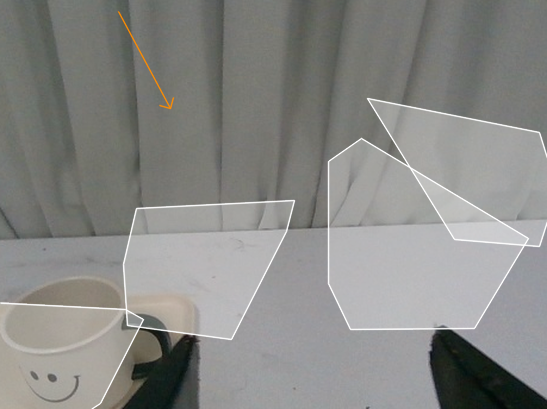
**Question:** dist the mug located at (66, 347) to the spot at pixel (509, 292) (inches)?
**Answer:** 18.3

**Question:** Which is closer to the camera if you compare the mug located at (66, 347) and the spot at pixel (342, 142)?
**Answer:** mug located at (66, 347)

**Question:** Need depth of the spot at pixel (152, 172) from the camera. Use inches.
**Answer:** 22.3

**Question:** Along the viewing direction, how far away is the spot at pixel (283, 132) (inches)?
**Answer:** 22.0

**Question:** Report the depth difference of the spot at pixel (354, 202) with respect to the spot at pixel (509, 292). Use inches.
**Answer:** 3.7

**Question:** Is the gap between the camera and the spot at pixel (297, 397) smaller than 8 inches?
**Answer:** No

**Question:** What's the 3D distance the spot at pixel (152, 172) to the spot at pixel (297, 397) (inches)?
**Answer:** 12.3

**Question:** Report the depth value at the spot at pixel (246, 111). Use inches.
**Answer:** 21.0

